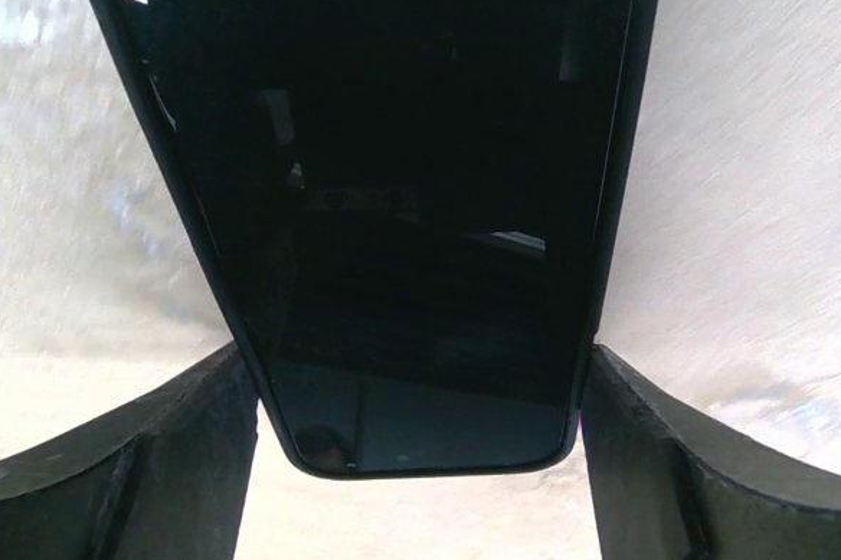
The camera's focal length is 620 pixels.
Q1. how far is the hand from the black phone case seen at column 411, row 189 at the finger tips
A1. Approx. 0.054 m

